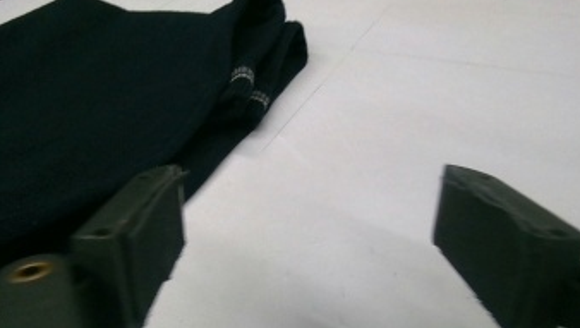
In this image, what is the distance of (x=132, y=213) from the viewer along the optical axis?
0.240 feet

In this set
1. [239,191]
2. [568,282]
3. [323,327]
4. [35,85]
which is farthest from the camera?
[35,85]

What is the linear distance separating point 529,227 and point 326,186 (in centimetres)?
11.2

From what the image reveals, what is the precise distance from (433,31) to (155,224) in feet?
0.944

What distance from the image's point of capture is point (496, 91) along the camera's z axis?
0.229 m

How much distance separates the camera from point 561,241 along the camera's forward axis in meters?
0.065

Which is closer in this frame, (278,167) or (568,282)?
(568,282)

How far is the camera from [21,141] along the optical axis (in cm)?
21.3

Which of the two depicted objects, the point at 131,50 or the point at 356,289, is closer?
the point at 356,289

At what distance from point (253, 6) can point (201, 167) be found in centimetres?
13.7

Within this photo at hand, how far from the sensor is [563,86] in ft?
0.747

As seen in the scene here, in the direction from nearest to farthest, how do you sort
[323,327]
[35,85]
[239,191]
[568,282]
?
[568,282] < [323,327] < [239,191] < [35,85]

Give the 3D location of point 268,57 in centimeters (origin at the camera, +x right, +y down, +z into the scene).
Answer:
(-1.4, -6.9, 24.6)

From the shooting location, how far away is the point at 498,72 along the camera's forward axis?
246mm

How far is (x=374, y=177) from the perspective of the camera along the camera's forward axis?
7.10 inches

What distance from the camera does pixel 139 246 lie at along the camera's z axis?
0.233 feet

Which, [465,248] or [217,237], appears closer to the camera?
[465,248]

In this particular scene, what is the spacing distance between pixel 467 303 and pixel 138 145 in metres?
0.176

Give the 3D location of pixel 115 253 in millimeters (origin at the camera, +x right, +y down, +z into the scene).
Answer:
(-31, 16, 65)

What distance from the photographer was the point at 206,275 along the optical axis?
14.4cm

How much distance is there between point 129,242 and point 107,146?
159 mm

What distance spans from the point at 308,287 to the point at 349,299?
16mm

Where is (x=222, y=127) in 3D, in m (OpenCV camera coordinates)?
(-0.039, -0.020, 0.214)
